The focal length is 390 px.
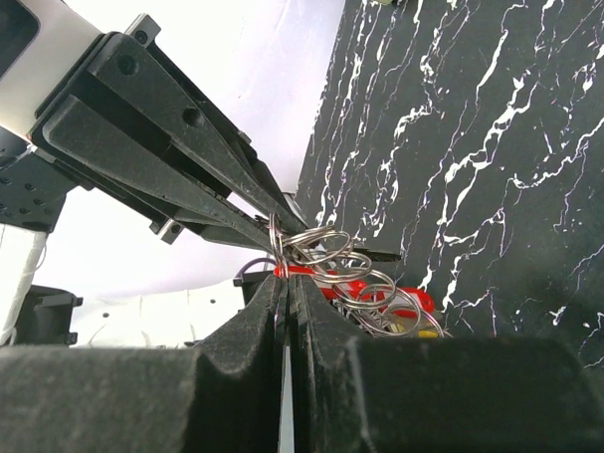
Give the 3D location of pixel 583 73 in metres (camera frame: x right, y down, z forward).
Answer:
(0.200, -0.109, 0.277)

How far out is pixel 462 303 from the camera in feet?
1.178

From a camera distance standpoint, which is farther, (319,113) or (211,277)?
(211,277)

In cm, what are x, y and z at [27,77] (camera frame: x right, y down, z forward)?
(-11.4, -6.2, 16.0)

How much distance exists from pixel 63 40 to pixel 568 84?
32.1 centimetres

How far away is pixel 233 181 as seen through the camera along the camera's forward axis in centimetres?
17.4

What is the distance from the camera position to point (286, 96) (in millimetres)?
686

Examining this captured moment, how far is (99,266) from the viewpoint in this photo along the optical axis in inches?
28.58

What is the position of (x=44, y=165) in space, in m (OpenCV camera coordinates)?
(-0.161, -0.038, 0.241)

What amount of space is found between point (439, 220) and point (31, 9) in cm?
35.3

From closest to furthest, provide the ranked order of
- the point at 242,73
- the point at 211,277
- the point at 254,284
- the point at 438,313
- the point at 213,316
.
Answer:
1. the point at 438,313
2. the point at 213,316
3. the point at 254,284
4. the point at 242,73
5. the point at 211,277

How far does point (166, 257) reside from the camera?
0.763 m

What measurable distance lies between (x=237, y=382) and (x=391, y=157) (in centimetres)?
45.6

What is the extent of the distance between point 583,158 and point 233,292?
37.0 centimetres

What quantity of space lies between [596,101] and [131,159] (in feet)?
0.978

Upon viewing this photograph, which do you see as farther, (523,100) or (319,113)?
(319,113)

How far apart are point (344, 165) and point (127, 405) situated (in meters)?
0.562

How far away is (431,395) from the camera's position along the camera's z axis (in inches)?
1.24

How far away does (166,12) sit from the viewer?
58.1 centimetres

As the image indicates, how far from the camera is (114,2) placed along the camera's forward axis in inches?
21.93

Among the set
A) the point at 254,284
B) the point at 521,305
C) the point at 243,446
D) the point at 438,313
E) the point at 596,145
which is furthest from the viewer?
the point at 254,284

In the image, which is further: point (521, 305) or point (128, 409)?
point (521, 305)

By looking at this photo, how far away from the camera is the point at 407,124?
45.1cm
